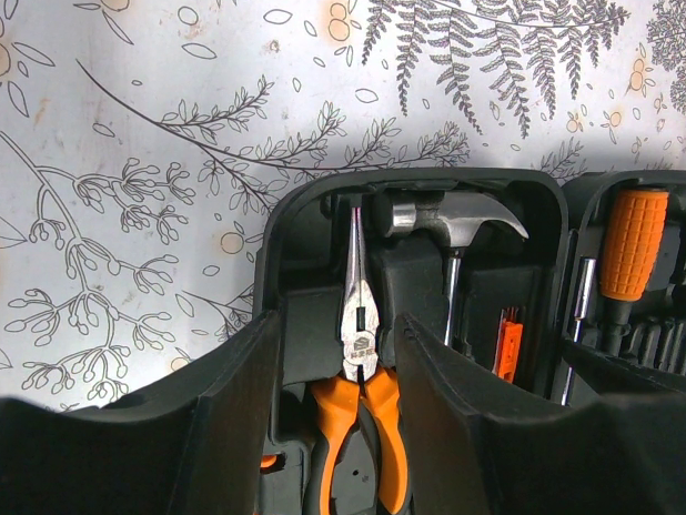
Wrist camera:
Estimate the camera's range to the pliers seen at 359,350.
7.1in
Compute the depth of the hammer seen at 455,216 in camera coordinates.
7.1in
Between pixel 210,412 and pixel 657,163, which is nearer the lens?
Pixel 210,412
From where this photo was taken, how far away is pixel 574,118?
9.0in
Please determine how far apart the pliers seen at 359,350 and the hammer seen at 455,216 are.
2.7in
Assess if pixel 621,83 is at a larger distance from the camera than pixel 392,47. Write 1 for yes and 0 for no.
1
